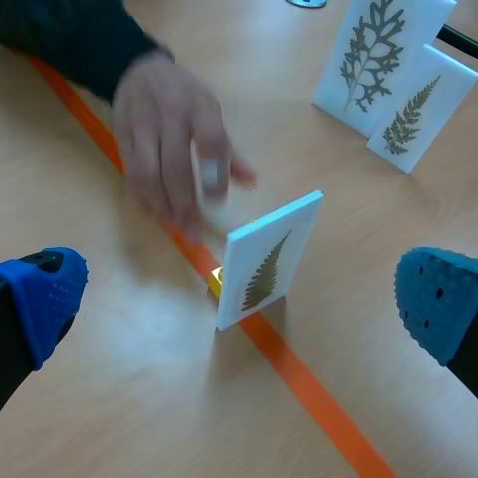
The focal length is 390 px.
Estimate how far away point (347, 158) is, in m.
0.390
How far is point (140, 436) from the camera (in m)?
0.233
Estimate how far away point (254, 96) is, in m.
0.430
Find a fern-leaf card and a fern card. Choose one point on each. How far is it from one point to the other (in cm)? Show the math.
Fern-leaf card: pixel (382, 34), depth ≈ 36.5 cm
Fern card: pixel (440, 82), depth ≈ 33.6 cm
Difference across the image ≈ 6.8 cm
Depth difference = 36.5 - 33.6 = 2.9 cm
Distance = √(difference across the image² + depth difference²) = √(6.8² + 2.9²) = 7.4 cm
